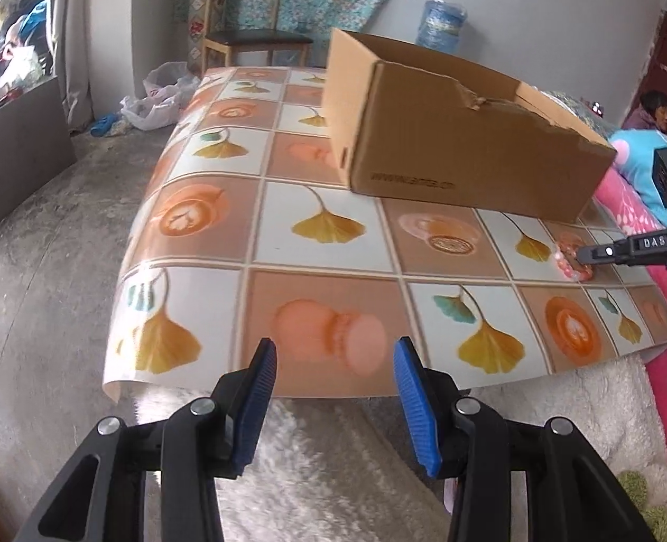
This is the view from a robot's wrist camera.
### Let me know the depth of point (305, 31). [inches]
58.9 inches

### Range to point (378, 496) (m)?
0.140 meters

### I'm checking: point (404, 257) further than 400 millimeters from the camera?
Nope

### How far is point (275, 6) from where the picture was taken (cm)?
117.2 centimeters

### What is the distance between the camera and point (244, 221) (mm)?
219 millimeters

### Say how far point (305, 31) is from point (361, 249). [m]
1.874 meters

